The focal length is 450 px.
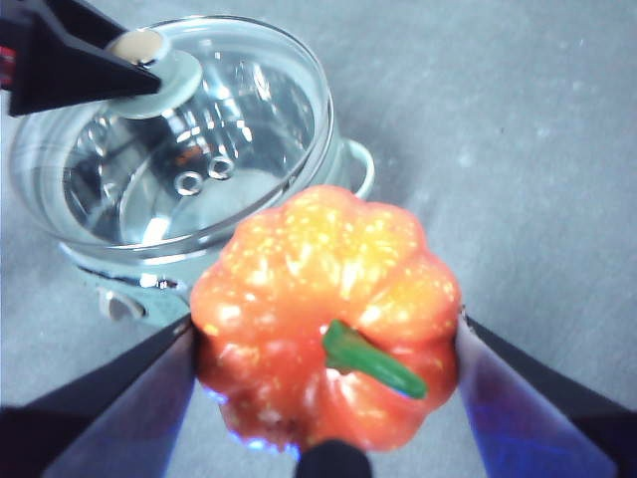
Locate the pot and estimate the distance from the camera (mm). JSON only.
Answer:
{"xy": [150, 270], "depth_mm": 300}

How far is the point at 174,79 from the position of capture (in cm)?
30.9

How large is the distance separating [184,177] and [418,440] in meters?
0.447

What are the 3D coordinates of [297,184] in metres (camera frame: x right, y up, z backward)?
(-0.021, 0.037, -0.317)

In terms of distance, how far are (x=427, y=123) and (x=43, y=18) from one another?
14.81 inches

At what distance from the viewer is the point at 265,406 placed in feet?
0.263

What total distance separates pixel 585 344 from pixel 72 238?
15.67 inches

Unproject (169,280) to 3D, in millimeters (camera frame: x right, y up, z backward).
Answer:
(-107, -29, -307)

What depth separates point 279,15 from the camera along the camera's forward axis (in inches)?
26.10

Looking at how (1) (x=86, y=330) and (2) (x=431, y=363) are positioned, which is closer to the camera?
(2) (x=431, y=363)

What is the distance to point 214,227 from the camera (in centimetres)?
29.4

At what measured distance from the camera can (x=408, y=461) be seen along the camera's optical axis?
0.064m

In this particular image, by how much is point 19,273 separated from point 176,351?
47.1cm

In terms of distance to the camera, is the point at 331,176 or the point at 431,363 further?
the point at 331,176

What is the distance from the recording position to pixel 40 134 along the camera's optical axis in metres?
0.374

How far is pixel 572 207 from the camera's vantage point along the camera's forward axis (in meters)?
0.428

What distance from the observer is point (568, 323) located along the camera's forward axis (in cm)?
37.2

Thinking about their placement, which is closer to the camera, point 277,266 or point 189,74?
point 277,266

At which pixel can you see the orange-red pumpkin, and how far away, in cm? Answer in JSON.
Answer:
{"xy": [329, 318], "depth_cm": 10.8}
